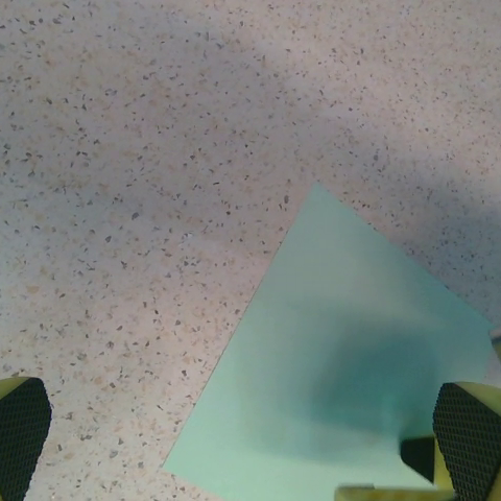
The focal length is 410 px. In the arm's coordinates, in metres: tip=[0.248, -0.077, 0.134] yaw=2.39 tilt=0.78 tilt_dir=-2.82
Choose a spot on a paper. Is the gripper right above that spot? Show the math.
Paper: pixel (340, 356)
Going straight down, the gripper lands at: (137, 359)
Offset right in the picture ≈ 0.125 m
Offset up in the picture ≈ -0.001 m
Picture right, in the arm's axes = (cos(yaw), sin(yaw)) = (cos(2.39), sin(2.39)) = (-0.731, 0.683)
Picture up, in the arm's axes = (-sin(yaw), cos(yaw)) = (-0.683, -0.731)
Move = offset right × picture right + offset up × picture up = 0.125 × (-0.731, 0.683) + (-0.001) × (-0.683, -0.731) = (-0.091, 0.086) m
Goal = tip + move = (0.248, -0.077) + (-0.091, 0.086) = (0.157, 0.009) m
Length of the move = √((-0.091)² + 0.086²) = 0.125 m
Lined up (within 0.02 m)? 0.125 ≥ 0.02, so no
